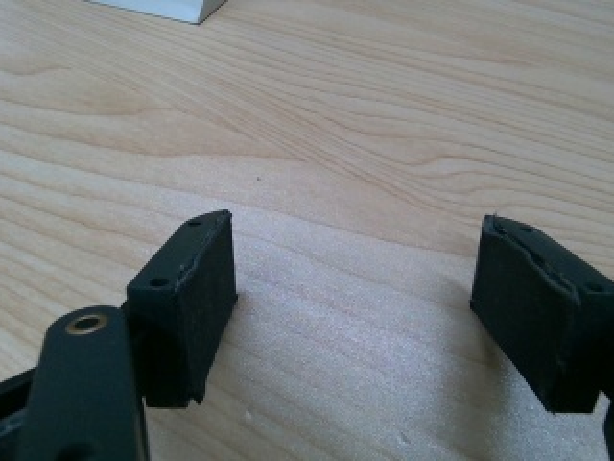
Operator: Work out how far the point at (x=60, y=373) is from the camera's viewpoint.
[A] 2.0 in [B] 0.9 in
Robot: A
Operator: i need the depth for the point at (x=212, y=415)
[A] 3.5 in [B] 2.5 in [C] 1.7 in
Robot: A
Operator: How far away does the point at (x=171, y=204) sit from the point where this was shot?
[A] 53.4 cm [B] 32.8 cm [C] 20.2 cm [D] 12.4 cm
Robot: D
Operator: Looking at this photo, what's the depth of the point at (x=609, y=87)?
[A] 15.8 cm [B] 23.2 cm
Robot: A
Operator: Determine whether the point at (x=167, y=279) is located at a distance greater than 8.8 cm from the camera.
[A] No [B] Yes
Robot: A
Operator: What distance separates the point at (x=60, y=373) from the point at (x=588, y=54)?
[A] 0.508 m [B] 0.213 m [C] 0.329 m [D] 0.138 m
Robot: B
